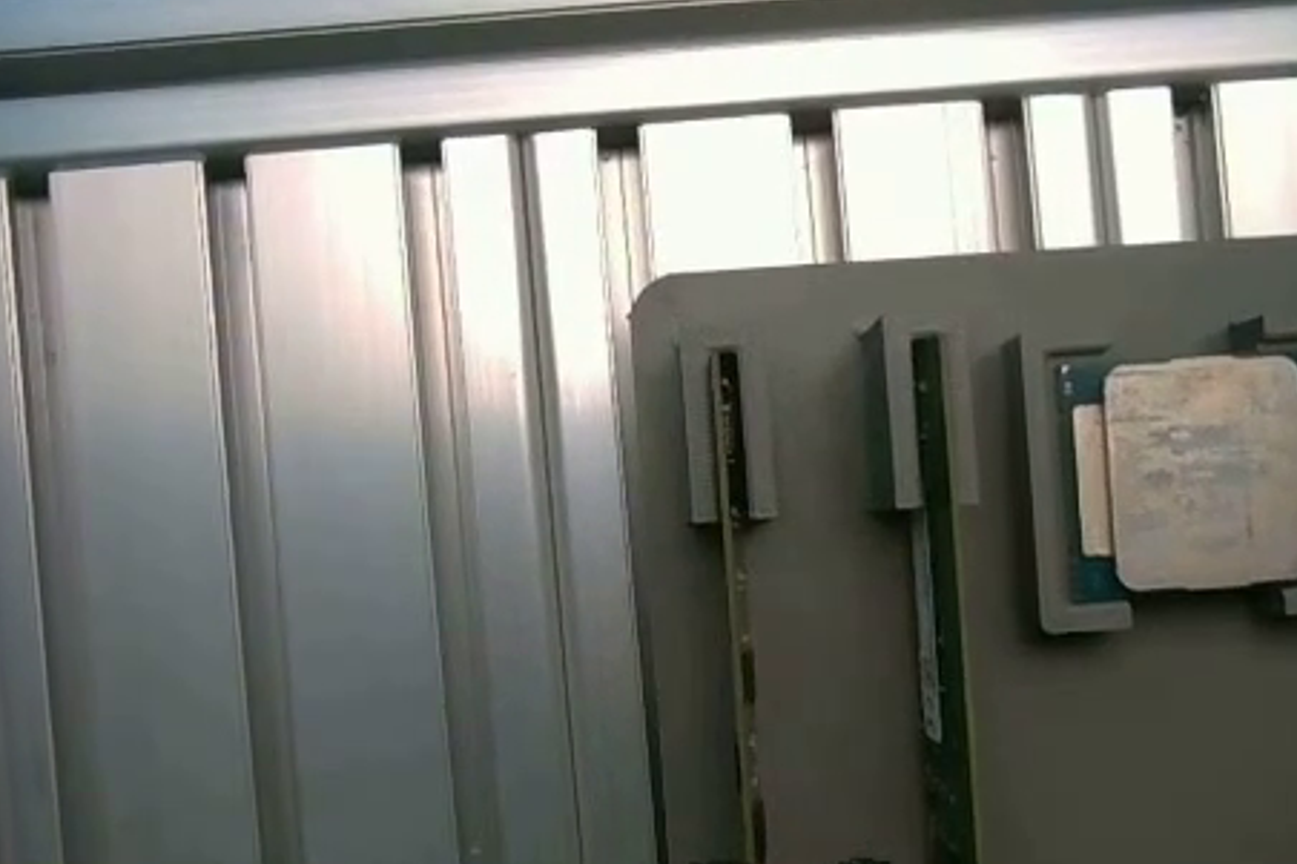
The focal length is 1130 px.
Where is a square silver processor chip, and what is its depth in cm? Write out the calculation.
Position in the image: (1218, 437)
Edge pixels: (1210, 356), (1225, 586)
Size in the image = √((1225 − 1210)² + (586 − 356)²) = 230 px
Real size ≈ 4.3 cm
Distance from the camera = focal length × real size / size in the image = 1130 × 4.3 / 230 = 21.1 cm
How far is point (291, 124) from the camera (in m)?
0.229
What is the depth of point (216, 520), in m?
0.227
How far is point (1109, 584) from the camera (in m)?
0.213
